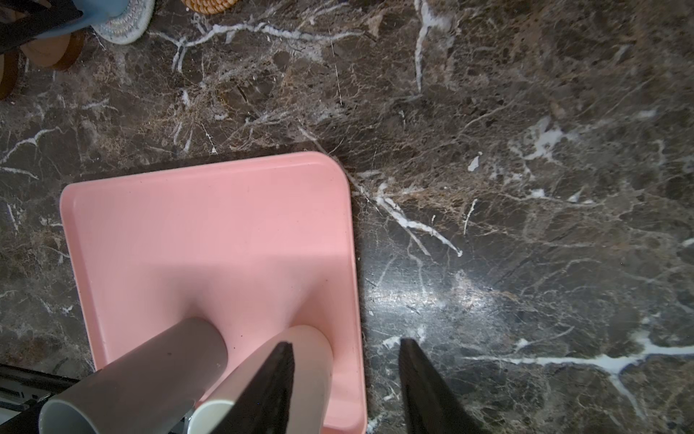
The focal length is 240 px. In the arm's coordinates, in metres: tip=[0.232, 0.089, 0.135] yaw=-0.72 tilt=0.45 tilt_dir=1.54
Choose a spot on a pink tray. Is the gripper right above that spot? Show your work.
Pink tray: at (222, 241)
Spot straight below the gripper: (386, 257)
Error right in the picture: about -0.173 m
Error up in the picture: about 0.004 m
Picture right, in the arm's axes = (cos(yaw), sin(yaw)) = (cos(-0.72), sin(-0.72)) = (0.752, -0.659)
Picture up, in the arm's axes = (-sin(yaw), cos(yaw)) = (0.659, 0.752)
Move = error right * picture right + error up * picture up = -0.173 * (0.752, -0.659) + 0.004 * (0.659, 0.752) = (-0.127, 0.117) m
Target = tip + move = (0.232, 0.089) + (-0.127, 0.117) = (0.105, 0.206) m
Length of the move = sqrt((-0.127)^2 + 0.117^2) = 0.173 m
Lined up (within 0.02 m)? 0.173 >= 0.02, so no
